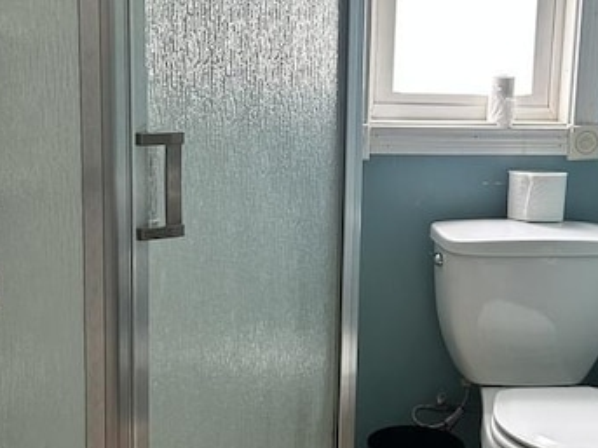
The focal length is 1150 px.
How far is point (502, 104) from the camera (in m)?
2.82
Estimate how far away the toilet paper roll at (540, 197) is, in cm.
281.1
